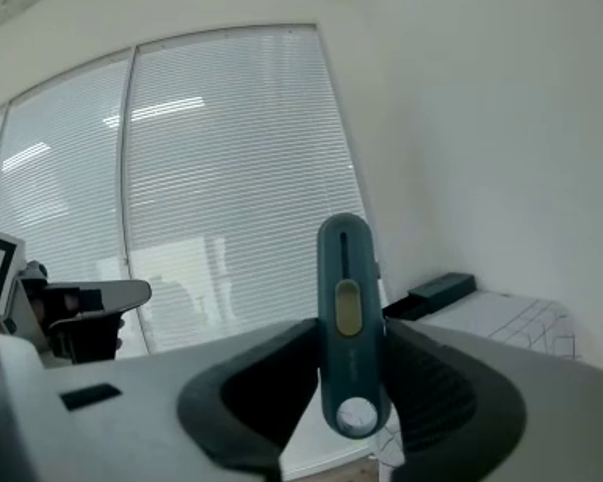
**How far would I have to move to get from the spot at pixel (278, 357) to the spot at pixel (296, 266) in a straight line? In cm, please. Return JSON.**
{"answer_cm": 92.5}

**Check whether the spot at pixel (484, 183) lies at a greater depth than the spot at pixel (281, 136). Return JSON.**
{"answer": false}

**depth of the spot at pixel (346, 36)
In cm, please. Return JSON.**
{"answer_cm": 102.2}

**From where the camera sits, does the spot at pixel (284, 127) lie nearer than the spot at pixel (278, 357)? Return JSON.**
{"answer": false}

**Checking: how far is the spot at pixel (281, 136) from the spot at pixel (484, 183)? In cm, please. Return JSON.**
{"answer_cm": 86.1}

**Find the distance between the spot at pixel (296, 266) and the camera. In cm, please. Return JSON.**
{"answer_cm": 100.9}

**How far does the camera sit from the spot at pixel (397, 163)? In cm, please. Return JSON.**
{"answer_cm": 100.4}

